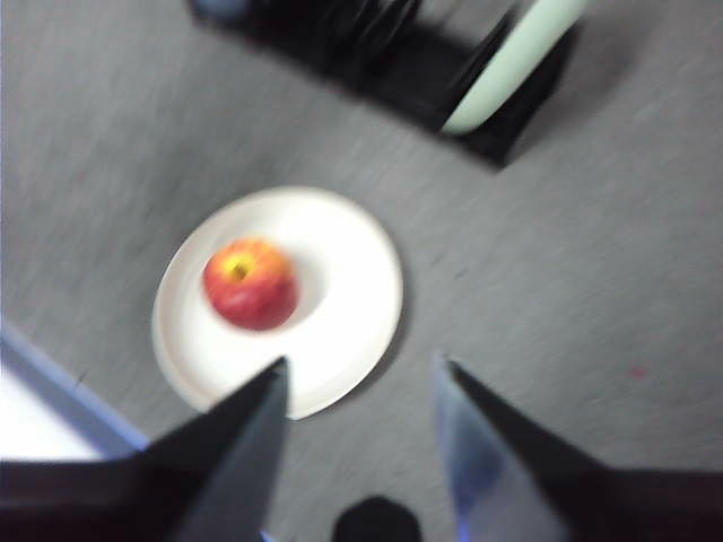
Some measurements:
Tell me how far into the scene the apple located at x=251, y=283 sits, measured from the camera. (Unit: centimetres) 37.9 cm
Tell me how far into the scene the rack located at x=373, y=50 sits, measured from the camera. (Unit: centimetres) 51.1 cm
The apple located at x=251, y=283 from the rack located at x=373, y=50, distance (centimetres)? 28.1 cm
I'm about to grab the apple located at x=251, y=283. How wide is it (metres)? 0.075 m
